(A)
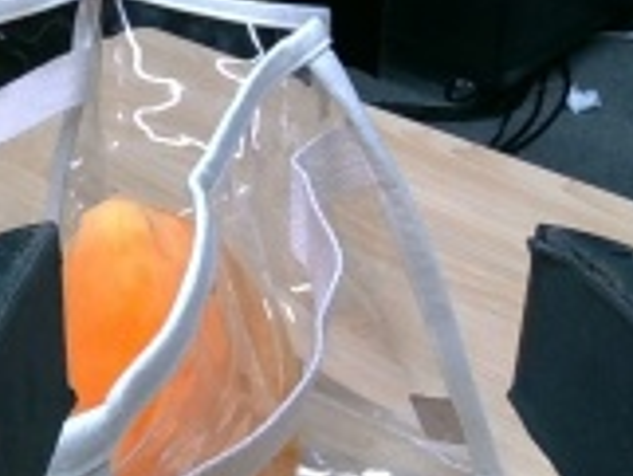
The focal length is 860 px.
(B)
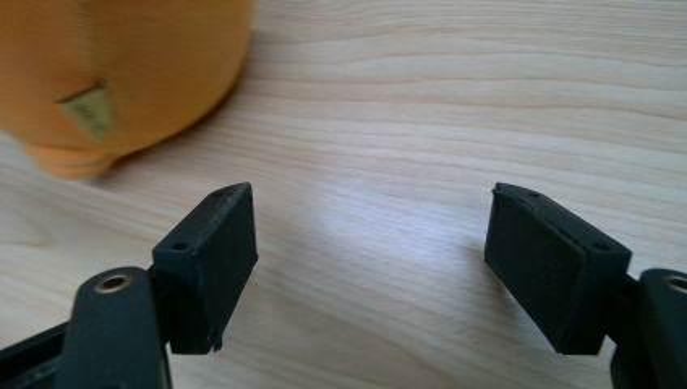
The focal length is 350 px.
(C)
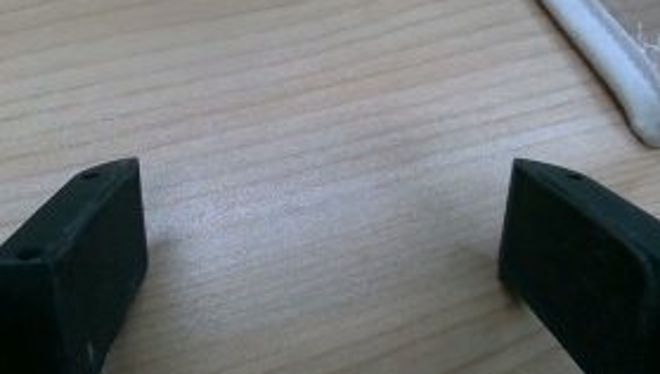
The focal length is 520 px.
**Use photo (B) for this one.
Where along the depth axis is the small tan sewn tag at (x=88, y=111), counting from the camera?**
Close to 10 centimetres.

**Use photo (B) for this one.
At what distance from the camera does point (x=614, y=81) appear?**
Roughly 14 centimetres.

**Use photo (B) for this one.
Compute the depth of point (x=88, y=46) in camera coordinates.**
About 8 centimetres.

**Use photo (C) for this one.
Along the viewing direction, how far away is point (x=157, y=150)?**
Somewhere near 14 centimetres.

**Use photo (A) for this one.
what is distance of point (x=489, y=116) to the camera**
Depth: 169 centimetres.

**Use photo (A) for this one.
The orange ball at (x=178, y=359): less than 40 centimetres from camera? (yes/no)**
Yes

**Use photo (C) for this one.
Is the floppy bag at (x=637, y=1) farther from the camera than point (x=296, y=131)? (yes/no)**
Yes

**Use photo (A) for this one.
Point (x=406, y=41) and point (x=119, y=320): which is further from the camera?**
Point (x=406, y=41).

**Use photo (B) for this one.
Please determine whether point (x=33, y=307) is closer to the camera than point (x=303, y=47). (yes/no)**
Yes

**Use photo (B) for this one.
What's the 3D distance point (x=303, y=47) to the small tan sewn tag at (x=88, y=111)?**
approx 10 centimetres

